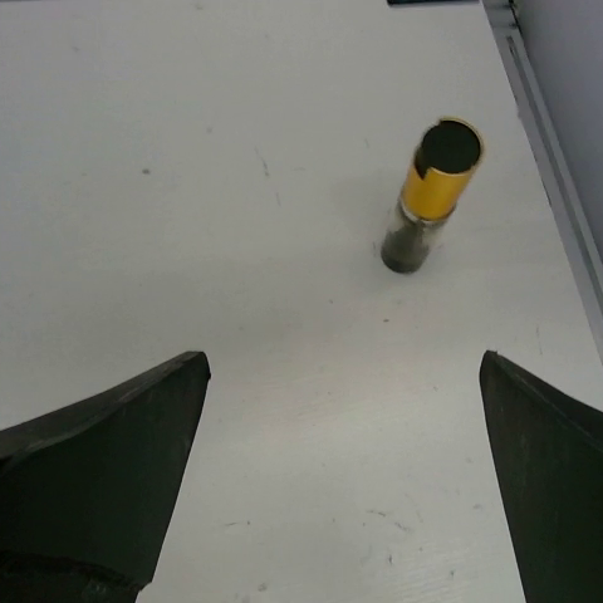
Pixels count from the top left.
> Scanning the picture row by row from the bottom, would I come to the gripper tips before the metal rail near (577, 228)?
Yes.
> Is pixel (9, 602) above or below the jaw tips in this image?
Below.
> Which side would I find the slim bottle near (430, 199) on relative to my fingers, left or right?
Right.
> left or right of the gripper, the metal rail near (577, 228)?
Right.
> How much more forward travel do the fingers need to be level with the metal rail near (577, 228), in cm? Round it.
31 cm.
